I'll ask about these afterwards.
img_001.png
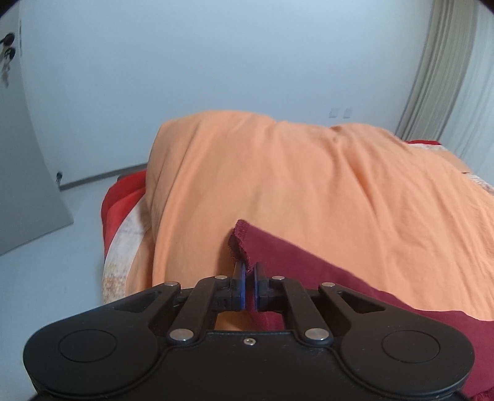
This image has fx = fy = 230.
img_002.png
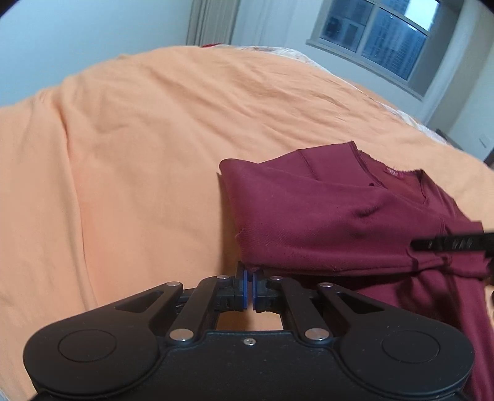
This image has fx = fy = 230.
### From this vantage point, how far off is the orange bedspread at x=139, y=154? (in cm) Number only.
24.5

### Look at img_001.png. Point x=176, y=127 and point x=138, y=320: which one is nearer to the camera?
point x=138, y=320

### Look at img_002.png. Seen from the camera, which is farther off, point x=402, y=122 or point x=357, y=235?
point x=402, y=122

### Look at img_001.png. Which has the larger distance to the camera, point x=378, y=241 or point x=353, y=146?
point x=353, y=146

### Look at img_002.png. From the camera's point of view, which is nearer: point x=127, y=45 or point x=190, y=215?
point x=190, y=215

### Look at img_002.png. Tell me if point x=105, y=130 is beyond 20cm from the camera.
yes

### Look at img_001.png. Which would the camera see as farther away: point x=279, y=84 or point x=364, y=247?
point x=279, y=84

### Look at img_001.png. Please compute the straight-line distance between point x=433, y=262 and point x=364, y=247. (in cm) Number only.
14.9

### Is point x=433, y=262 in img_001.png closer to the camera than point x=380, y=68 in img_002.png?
yes

